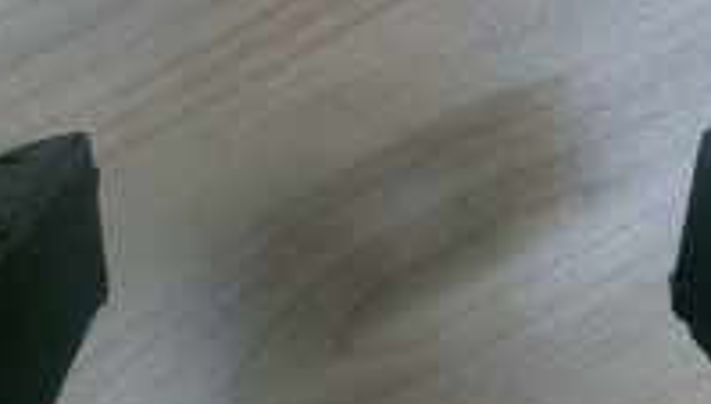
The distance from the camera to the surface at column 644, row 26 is 126 mm.
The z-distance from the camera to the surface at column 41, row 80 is 125 mm.
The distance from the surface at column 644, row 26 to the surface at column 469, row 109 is 31 mm.
